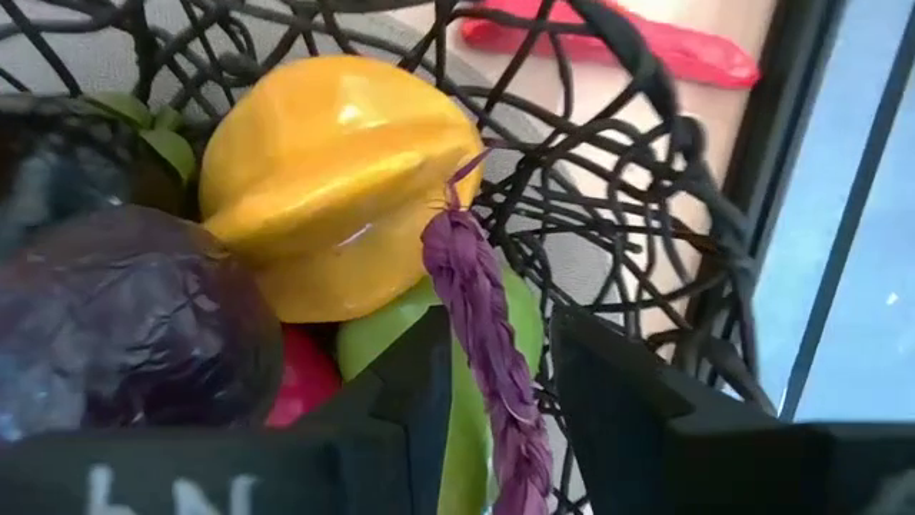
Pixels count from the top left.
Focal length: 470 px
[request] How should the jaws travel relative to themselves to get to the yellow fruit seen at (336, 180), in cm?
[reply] 3.9 centimetres to the left / 3.4 centimetres up / 1.3 centimetres forward
